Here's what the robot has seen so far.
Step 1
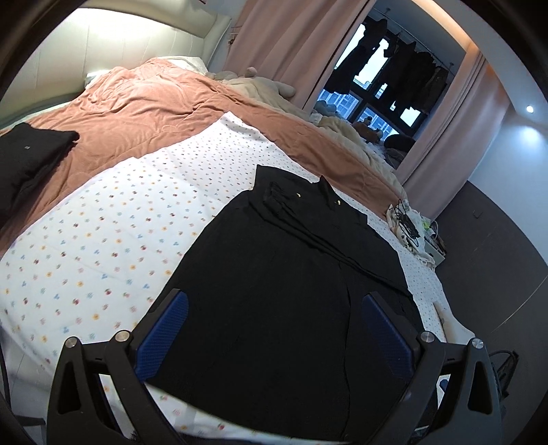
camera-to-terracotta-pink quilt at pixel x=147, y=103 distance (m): 0.50
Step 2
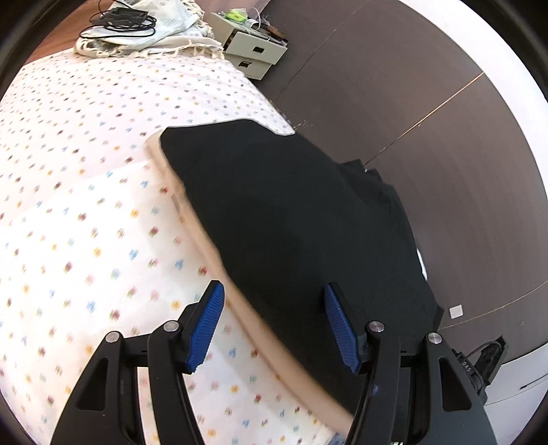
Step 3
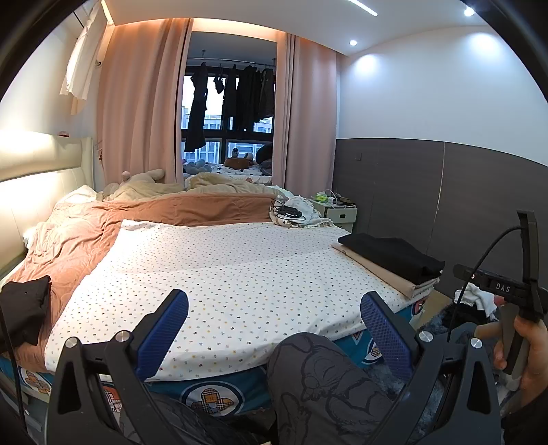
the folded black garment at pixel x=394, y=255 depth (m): 0.61
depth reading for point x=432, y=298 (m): 1.08
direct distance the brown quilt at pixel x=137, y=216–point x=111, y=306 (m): 0.75
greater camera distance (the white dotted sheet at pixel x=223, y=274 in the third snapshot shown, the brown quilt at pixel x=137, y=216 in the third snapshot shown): brown quilt
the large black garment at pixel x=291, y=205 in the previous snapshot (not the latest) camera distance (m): 0.15
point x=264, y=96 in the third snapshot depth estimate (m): 2.06
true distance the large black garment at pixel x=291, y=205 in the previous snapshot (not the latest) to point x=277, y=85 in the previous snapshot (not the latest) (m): 1.45
